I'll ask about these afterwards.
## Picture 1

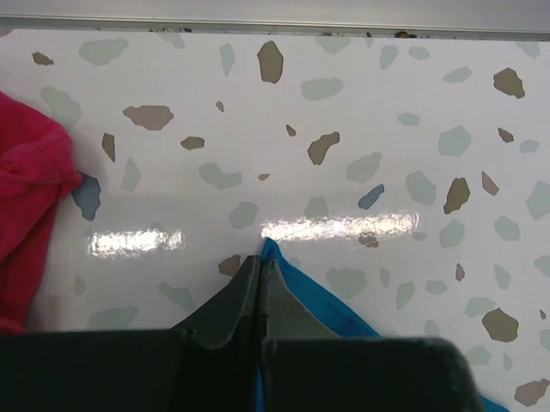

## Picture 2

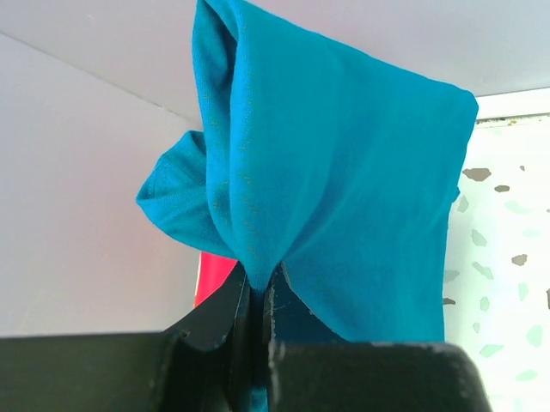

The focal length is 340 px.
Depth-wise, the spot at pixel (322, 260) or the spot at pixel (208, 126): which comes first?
The spot at pixel (208, 126)
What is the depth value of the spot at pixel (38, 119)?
12.8 inches
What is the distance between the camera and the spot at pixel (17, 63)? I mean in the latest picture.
12.2 inches
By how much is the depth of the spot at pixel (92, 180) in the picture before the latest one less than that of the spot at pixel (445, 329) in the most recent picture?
5.3 inches
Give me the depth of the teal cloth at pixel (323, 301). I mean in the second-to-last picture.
6.1 inches
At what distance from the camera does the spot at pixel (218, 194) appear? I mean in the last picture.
4.7 inches
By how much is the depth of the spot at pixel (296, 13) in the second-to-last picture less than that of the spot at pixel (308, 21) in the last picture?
2.1 inches
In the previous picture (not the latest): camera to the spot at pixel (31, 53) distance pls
5.6 inches
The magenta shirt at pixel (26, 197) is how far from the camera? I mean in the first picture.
4.8 inches
